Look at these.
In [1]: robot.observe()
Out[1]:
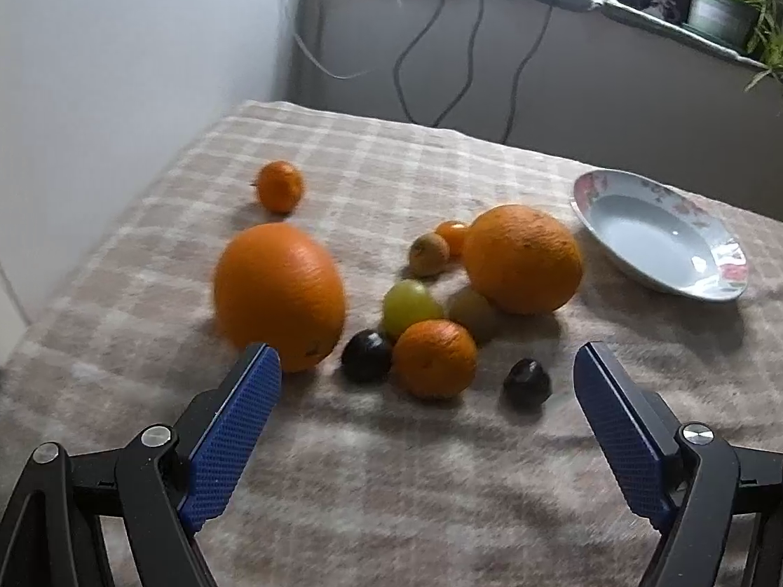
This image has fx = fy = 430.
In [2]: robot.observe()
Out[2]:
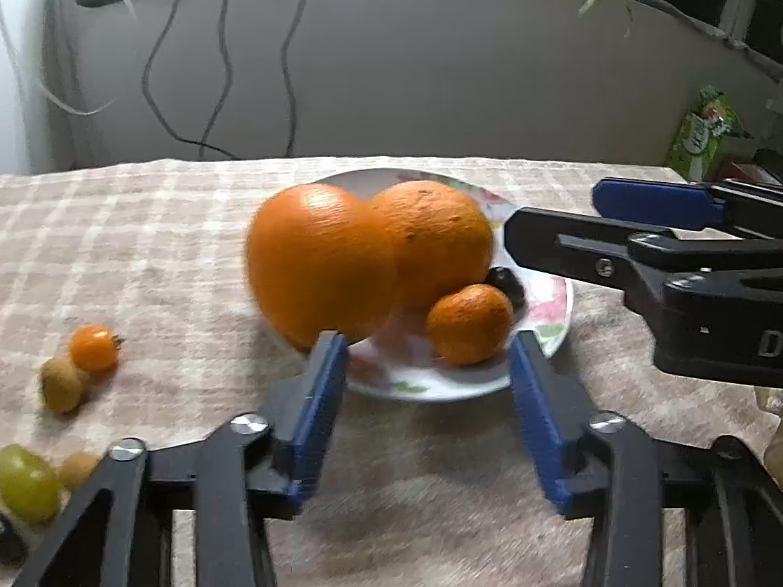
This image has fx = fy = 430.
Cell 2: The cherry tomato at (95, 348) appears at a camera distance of 16.2 cm.
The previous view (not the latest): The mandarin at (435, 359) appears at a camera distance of 19.1 cm.
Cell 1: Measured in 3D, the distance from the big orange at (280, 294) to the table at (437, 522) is 11.8 cm.
